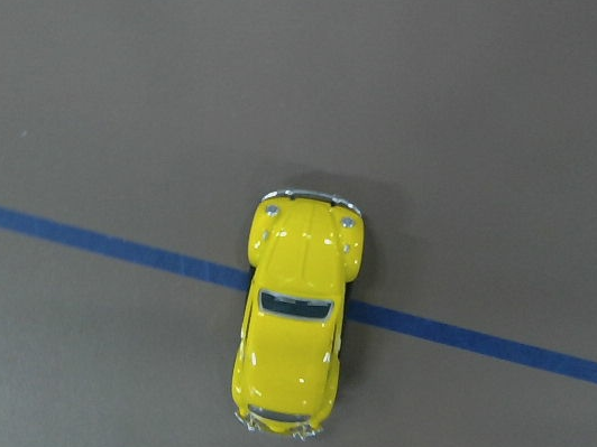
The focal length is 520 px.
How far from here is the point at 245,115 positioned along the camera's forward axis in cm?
22.6

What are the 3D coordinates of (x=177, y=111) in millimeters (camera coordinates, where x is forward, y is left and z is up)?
(227, 53, 49)

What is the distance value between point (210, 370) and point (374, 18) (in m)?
0.18

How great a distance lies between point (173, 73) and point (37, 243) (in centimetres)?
10.5

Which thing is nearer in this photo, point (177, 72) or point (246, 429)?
point (177, 72)

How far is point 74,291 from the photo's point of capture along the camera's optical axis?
0.823 ft

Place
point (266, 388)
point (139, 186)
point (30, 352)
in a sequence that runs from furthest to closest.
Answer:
point (30, 352), point (139, 186), point (266, 388)

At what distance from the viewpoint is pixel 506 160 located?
224 mm

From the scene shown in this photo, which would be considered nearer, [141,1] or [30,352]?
[141,1]

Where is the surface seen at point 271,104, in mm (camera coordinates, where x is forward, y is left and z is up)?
(224, 12, 52)

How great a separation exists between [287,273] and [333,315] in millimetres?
25

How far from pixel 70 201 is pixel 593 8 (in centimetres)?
23.9

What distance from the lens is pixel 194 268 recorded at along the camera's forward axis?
0.24 m

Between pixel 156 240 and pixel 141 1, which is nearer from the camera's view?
pixel 141 1

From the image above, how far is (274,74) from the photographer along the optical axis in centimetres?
22.1

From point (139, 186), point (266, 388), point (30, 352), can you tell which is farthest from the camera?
point (30, 352)

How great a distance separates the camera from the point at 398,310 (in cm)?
24.4

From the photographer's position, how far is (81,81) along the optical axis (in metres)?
0.23

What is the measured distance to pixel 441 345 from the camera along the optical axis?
0.25 meters

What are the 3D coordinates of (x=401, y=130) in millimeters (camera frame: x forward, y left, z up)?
(224, -44, 40)

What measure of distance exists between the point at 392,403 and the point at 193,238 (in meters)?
0.12

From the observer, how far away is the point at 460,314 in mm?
242

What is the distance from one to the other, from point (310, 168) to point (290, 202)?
0.02 m
